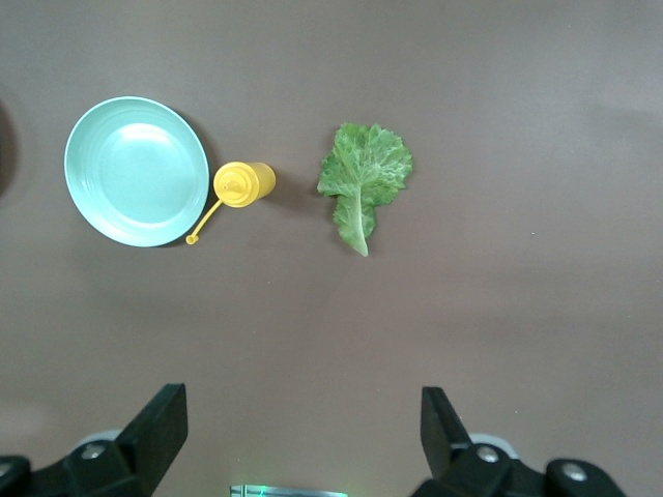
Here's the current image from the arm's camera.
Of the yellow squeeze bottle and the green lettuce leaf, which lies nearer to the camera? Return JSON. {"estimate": "yellow squeeze bottle"}
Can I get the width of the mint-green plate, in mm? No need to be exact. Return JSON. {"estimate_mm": 198}
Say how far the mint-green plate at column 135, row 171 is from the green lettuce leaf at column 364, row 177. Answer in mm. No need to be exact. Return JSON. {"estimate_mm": 319}
